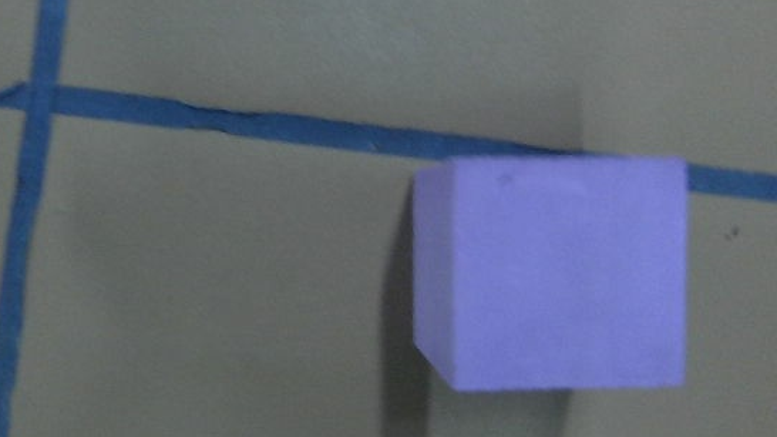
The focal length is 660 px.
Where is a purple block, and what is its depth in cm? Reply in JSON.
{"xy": [551, 258], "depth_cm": 16.7}
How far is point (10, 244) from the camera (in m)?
0.219
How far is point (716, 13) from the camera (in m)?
0.228
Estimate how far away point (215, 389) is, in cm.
22.4
